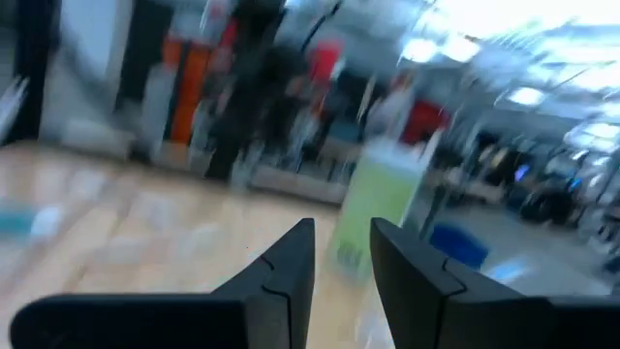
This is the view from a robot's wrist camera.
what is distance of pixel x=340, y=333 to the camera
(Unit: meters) About 0.39 m from the camera.
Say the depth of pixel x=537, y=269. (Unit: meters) Close to 3.61 m.
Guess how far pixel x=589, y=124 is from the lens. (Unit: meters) Roughly 4.30 m.
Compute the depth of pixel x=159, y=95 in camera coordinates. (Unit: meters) 2.59 m, roughly.
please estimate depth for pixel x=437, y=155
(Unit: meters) Roughly 3.44 m from the viewpoint.
